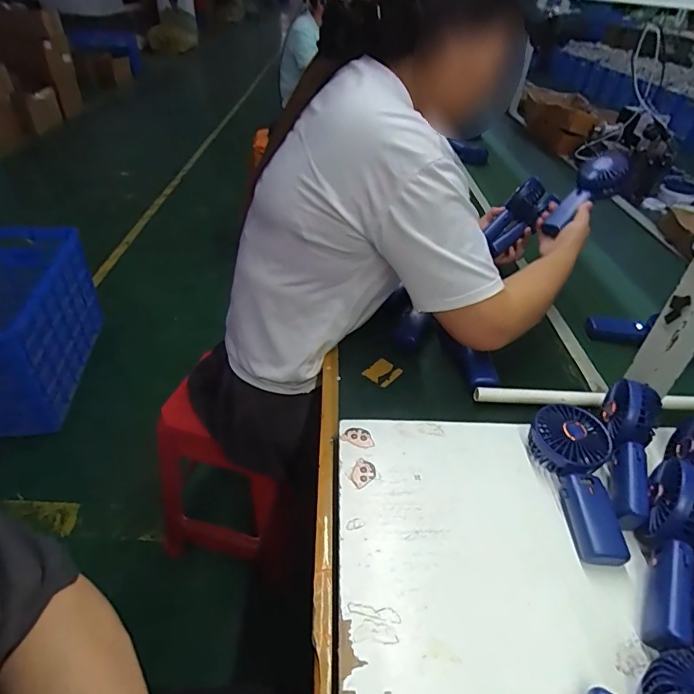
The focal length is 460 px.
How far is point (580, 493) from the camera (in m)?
0.490
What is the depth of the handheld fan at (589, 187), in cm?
79.5
